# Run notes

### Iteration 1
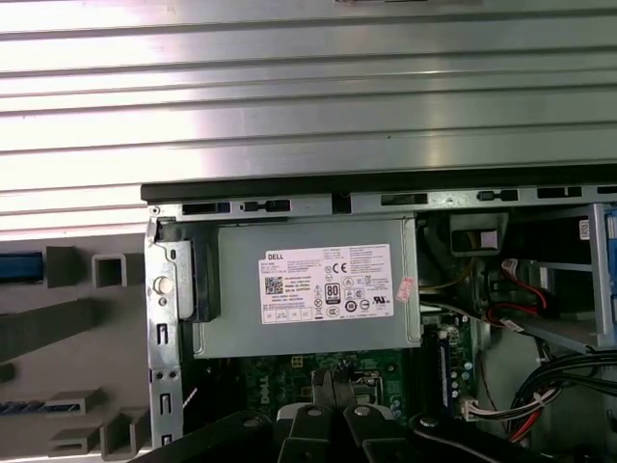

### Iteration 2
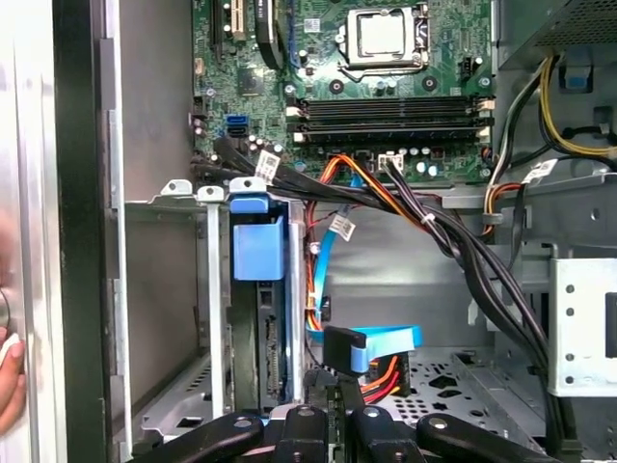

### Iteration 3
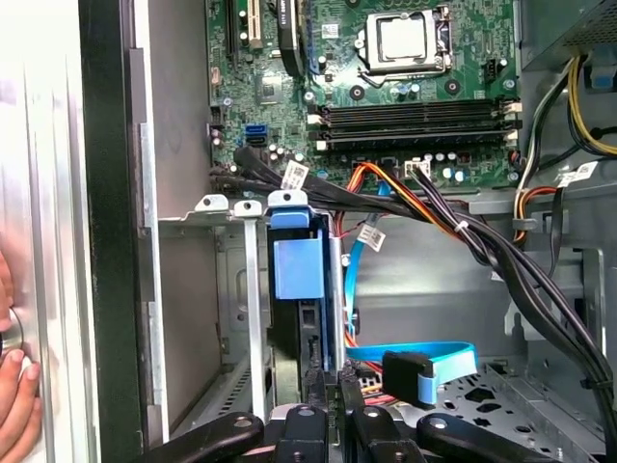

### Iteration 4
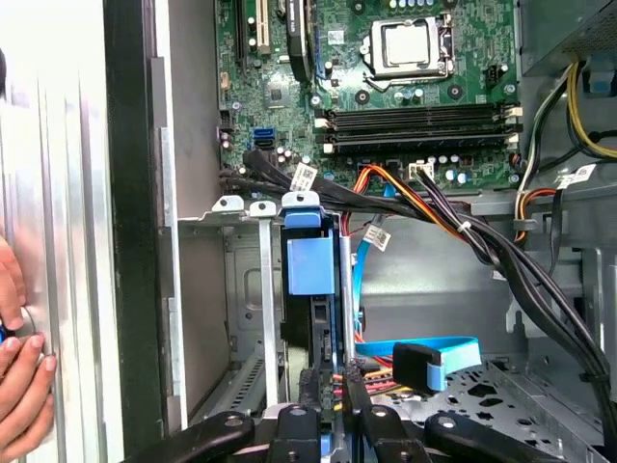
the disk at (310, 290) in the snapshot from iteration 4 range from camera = 177 millimeters
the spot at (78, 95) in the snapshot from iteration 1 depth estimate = 379 millimeters
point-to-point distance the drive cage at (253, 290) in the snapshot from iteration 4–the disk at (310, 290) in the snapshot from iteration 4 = 167 millimeters
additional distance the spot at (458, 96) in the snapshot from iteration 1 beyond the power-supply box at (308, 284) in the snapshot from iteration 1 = 165 millimeters
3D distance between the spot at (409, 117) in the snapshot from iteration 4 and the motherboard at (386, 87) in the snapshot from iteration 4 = 32 millimeters
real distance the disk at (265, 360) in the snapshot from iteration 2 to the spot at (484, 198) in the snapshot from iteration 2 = 226 millimeters
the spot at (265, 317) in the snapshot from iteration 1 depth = 222 millimeters
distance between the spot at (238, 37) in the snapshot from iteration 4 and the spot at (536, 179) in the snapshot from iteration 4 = 273 millimeters
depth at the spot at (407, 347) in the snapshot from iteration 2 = 181 millimeters
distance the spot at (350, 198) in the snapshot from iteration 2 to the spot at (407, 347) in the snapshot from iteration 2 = 115 millimeters
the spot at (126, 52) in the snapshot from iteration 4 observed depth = 164 millimeters
